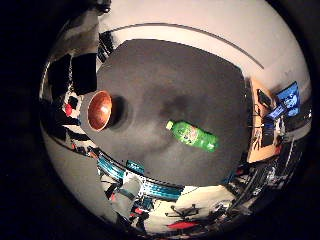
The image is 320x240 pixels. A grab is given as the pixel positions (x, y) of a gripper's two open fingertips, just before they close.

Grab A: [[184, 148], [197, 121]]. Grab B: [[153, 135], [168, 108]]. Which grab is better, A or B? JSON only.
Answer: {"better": "A", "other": "misses"}

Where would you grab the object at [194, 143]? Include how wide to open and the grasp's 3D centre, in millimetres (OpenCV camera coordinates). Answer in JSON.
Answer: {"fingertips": [[184, 147], [195, 122]], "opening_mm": 67, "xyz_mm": [39, 76, 170]}

